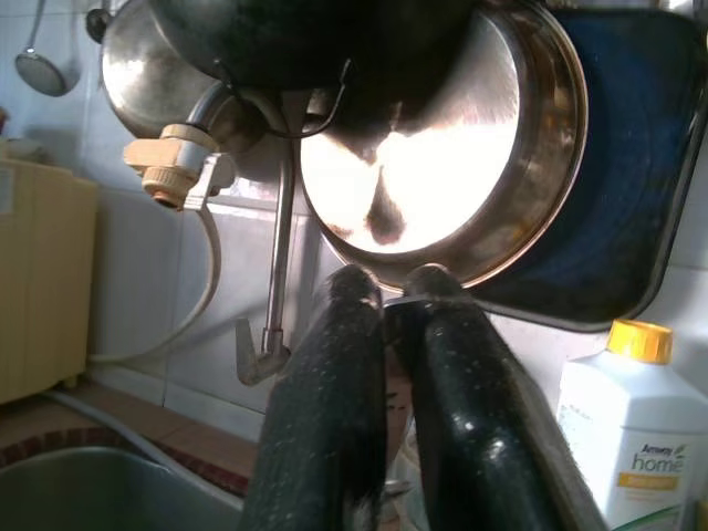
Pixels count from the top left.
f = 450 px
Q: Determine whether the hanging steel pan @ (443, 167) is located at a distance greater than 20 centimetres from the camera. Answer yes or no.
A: Yes
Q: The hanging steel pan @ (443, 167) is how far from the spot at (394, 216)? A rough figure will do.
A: ~6 centimetres
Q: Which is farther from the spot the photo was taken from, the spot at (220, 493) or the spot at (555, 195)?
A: The spot at (220, 493)
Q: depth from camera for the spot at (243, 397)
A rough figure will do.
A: ~53 centimetres
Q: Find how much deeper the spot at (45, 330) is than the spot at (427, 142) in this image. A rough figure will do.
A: ~17 centimetres
